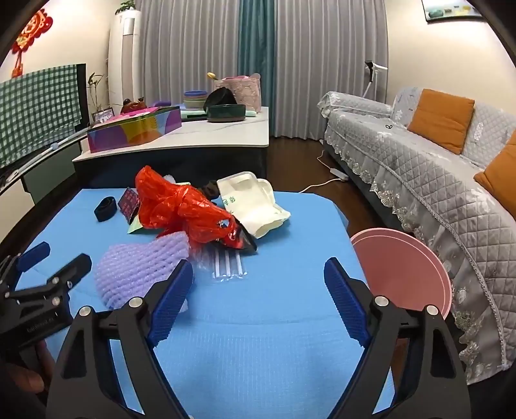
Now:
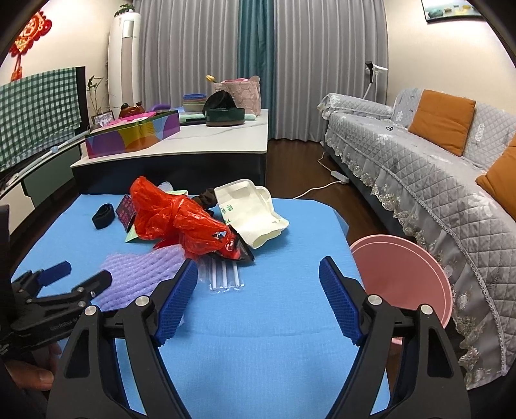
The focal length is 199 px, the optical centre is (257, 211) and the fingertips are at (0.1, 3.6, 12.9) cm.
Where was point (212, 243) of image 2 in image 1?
[216, 231]
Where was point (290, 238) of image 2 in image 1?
[291, 229]
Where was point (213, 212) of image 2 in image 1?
[215, 203]
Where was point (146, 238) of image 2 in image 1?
[150, 227]
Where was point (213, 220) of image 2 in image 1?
[217, 208]
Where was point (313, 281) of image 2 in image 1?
[315, 271]
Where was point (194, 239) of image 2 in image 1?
[198, 227]
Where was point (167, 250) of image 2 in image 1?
[171, 237]
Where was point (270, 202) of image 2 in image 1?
[271, 195]
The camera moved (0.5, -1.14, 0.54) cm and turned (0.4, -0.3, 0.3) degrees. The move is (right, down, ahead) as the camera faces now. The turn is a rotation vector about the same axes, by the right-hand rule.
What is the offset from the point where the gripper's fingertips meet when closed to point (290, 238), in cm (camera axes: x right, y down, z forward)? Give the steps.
Same point in image 1: (291, 229)
Lens distortion: small
Corrected for the turn = (291, 229) rotated by (-0.4, 0.3, -0.3) degrees = (292, 230)
Parallax in y = 230 - 238 = -8 px, too small to triangulate
Depth by eye ≈ 30.9 cm
Right of the camera = (x - centre x) · depth / focal length = (290 - 257) · 30.9 / 199 = 5.1 cm
Down from the camera = (y - centre y) · depth / focal length = (238 - 211) · 30.9 / 199 = 4.2 cm
From the fingertips = (right, down, depth) - fingertips = (5.1, 4.2, 30.9) - (0.1, 3.6, 12.9) = (5.0, 0.6, 18.0) cm
If I closed now, would that point be between the fingertips? no
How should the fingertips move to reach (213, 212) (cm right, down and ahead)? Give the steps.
Same point in image 1: (215, 203)
Lens distortion: small
Corrected for the turn = (215, 203) rotated by (-0.4, 0.3, -0.3) degrees = (216, 205)
Parallax in y = 205 - 212 = -7 px, too small to triangulate
Depth by eye ≈ 33.3 cm
Right of the camera ≈ -7.7 cm
Down from the camera ≈ 0.2 cm
From the fingertips = (right, down, depth) - fingertips = (-7.7, 0.2, 33.3) - (0.1, 3.6, 12.9) = (-7.8, -3.4, 20.4) cm
If I closed now, would that point be between the fingertips? no
